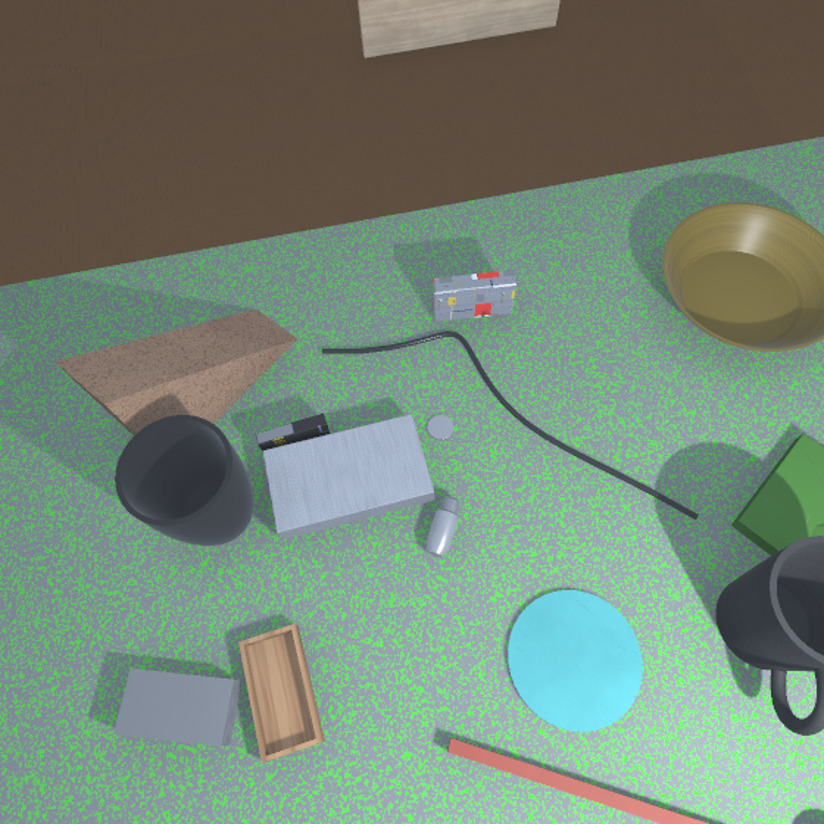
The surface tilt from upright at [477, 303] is 0 deg.
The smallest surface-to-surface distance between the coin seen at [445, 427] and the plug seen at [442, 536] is 56mm.
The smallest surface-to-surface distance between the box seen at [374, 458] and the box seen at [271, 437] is 5mm.
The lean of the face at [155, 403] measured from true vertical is 0 deg.
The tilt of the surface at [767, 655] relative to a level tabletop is 86 deg.
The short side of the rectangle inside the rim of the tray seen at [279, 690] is 37mm.
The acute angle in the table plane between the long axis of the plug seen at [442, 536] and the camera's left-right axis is 71 deg.
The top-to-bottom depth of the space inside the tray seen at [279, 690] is 11mm.
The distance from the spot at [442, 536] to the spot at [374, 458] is 85mm.
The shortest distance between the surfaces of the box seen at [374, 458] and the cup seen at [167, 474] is 13mm.
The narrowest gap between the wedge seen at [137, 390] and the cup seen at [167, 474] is 19mm.
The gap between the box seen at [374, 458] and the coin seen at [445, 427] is 11mm.
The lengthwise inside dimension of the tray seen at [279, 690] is 78mm.
